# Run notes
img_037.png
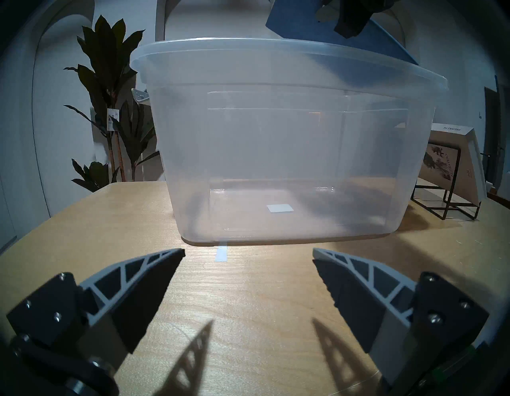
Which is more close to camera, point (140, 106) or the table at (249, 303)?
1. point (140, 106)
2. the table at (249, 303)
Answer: 2
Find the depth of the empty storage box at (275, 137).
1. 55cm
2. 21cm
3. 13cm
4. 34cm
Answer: 2
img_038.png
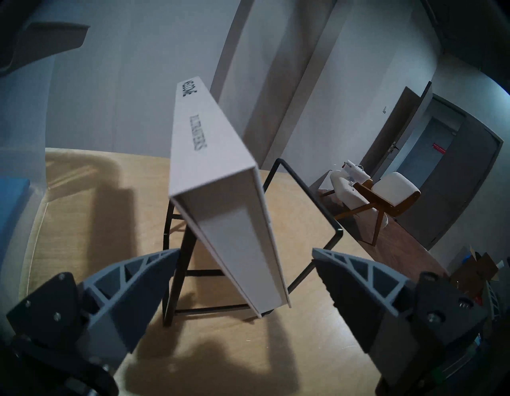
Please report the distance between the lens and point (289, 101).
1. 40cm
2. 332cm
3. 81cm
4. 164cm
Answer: 4
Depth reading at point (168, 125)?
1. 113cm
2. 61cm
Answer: 1
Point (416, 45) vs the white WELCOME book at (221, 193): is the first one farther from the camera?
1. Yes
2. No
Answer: 1
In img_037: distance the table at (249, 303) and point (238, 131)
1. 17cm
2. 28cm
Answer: 1
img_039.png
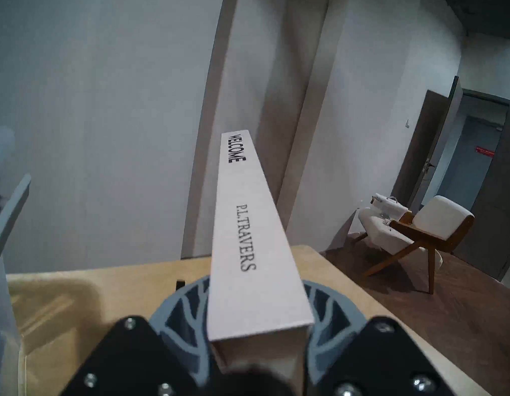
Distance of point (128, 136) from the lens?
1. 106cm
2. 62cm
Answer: 1
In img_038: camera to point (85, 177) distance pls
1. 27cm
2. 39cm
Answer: 1
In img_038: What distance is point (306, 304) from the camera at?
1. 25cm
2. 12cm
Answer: 1
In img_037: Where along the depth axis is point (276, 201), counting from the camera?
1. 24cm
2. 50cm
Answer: 1
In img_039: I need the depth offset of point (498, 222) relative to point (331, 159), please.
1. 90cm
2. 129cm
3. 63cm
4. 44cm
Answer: 3
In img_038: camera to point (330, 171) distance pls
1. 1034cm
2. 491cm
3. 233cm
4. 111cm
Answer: 3
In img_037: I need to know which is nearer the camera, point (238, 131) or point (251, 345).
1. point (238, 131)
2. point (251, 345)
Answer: 2
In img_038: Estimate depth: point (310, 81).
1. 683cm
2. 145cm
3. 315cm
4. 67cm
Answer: 2
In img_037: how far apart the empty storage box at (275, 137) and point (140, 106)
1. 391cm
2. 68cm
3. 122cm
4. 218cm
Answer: 3
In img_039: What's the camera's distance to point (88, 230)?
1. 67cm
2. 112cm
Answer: 2
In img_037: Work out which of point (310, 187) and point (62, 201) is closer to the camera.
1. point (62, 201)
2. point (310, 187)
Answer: 2
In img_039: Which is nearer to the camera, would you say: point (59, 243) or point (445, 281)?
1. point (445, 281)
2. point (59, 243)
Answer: 2
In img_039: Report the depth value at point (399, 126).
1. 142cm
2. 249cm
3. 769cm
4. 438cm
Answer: 2
